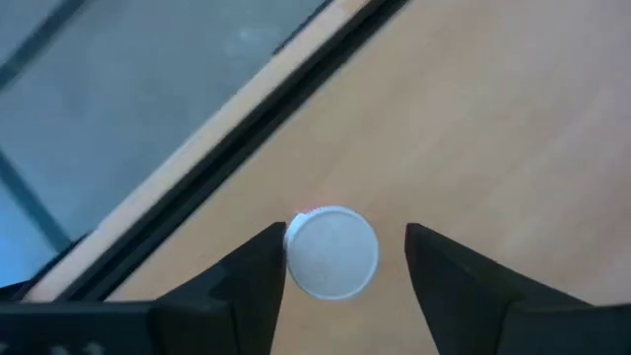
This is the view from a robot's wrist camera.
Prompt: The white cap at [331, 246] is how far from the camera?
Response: 9.0 centimetres

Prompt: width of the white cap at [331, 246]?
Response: 2.6 centimetres

